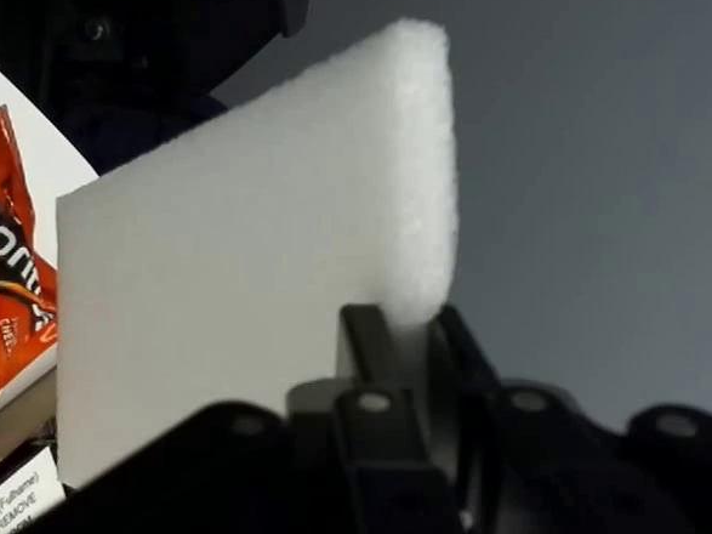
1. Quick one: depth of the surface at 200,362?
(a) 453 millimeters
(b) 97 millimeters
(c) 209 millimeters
(c)
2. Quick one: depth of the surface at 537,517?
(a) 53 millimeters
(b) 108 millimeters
(b)
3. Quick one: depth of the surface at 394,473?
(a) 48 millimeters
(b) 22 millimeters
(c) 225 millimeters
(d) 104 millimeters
(d)
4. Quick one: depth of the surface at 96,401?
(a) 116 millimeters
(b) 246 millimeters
(b)
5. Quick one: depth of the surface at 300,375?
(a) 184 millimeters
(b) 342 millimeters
(a)
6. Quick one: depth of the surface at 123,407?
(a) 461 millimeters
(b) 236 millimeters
(b)
